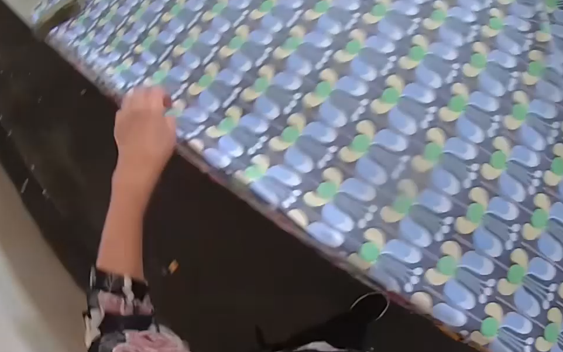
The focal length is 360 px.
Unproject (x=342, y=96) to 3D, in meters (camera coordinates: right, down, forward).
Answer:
(0.074, -0.100, 0.437)

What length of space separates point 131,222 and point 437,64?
0.418 meters

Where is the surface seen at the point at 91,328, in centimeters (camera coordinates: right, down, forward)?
(-20.8, 15.8, 32.0)

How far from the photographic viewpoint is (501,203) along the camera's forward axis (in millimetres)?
356

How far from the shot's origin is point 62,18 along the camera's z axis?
0.636 m

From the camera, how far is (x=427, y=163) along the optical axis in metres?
0.392

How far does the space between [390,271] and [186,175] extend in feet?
3.521

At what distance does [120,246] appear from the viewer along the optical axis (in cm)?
36.0

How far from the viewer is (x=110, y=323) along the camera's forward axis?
1.054 ft

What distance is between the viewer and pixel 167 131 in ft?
1.337

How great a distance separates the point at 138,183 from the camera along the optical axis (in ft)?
1.246

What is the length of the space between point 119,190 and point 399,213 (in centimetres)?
31.3

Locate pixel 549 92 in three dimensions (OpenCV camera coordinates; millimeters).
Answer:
(348, -113, 367)

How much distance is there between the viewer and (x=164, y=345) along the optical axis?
0.983 ft

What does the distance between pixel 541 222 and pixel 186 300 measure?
1.373 m

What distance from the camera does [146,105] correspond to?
405mm
